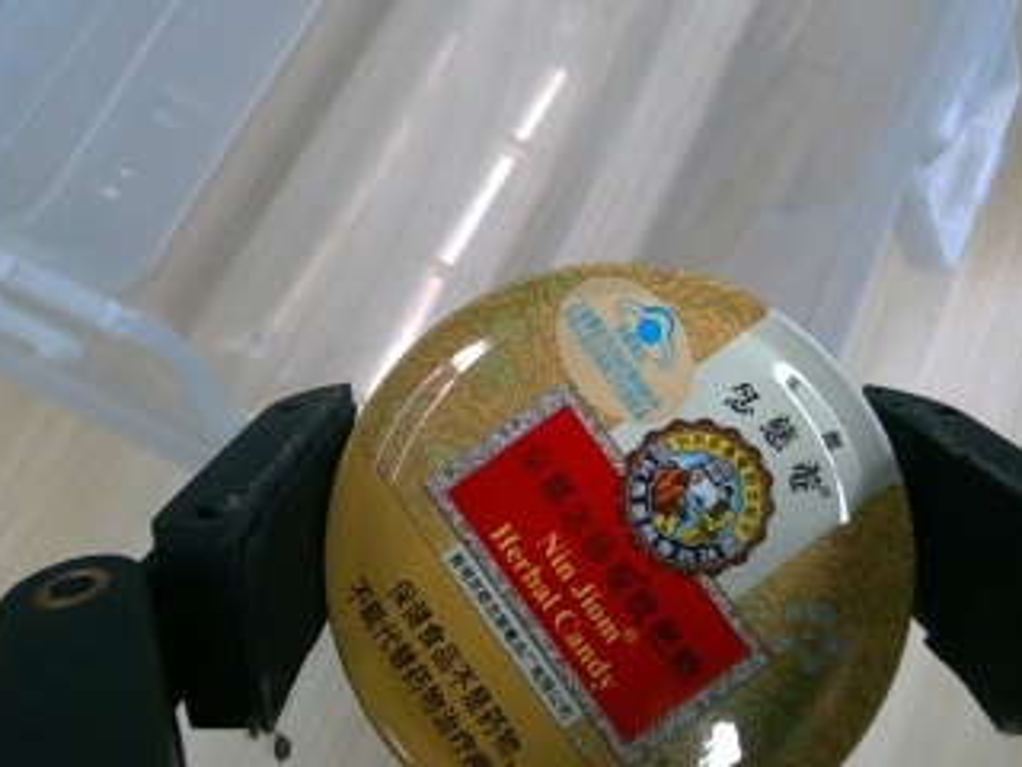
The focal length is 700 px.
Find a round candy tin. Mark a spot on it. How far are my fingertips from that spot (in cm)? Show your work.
Where the fingertips would meet: at (602, 430), depth ~ 11.4 cm
Round candy tin: at (621, 548), depth ~ 7.5 cm
Forward = object depth - fingertip depth = 7.5 - 11.4 = -3.9 cm
Right of the fingertips ~ -0.1 cm
Down from the fingertips ~ 1.0 cm
Straight-line distance = sqrt(forward**2 + right**2 + down**2) = sqrt((-3.9)**2 + (-0.1)**2 + 1.0**2) = 4.0 cm
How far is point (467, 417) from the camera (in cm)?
7.6
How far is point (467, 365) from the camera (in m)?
0.08
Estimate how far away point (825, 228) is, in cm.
25.1
